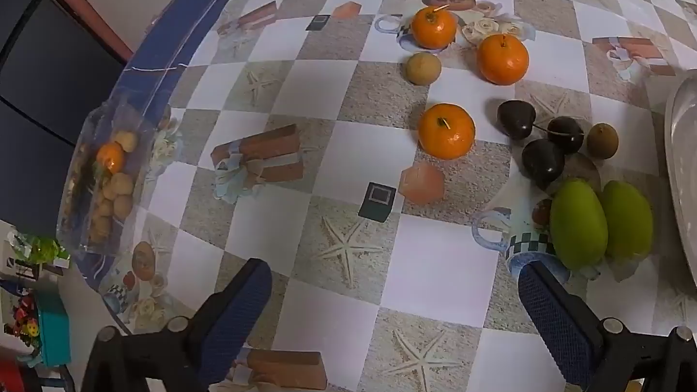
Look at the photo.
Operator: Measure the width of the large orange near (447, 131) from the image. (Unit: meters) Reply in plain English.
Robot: About 0.036 m across.
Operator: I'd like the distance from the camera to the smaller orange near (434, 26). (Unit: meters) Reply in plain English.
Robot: 0.212 m or so.
